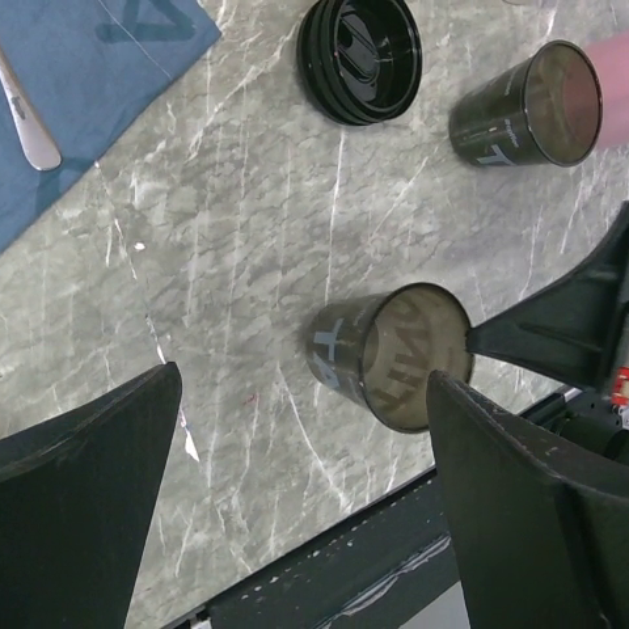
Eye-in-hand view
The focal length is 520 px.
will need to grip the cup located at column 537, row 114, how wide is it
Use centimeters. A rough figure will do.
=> 7
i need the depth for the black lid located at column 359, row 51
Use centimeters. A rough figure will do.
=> 35
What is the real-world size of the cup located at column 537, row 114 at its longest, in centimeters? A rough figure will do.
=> 11
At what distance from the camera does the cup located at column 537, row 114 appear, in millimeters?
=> 364
